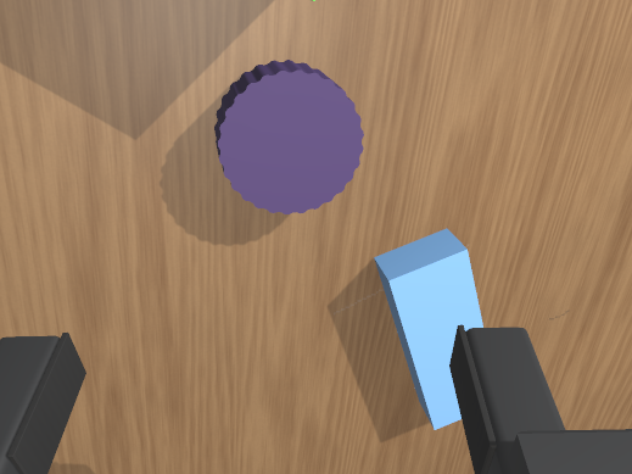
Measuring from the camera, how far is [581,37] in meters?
0.162

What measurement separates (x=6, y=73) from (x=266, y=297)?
0.092 m

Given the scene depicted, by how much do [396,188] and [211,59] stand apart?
0.213 ft

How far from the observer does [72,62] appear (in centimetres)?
13.8

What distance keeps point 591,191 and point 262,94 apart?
118 millimetres

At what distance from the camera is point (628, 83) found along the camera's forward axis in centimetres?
17.2

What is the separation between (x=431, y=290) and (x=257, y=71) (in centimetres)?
8.2

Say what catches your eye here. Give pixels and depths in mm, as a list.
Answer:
- cap (287, 137): 142 mm
- block (431, 313): 176 mm

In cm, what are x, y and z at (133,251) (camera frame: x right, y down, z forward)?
(-5.2, 0.4, 16.2)

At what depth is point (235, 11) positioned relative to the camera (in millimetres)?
140

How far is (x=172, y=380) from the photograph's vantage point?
0.606 feet

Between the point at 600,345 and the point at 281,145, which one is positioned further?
the point at 600,345

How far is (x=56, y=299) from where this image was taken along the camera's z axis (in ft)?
0.536

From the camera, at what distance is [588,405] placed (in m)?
0.236

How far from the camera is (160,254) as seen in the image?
0.164m

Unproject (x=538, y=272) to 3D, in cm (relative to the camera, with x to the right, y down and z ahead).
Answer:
(7.9, 1.2, 19.8)
